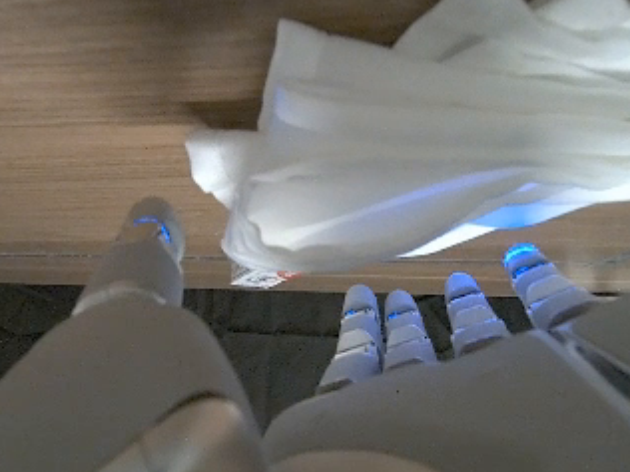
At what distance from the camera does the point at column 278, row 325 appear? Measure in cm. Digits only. 78.1
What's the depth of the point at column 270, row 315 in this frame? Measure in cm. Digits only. 78.3
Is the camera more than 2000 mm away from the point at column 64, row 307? no
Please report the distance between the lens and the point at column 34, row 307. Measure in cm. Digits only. 82.7
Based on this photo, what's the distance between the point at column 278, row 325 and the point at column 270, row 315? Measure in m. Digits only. 0.022
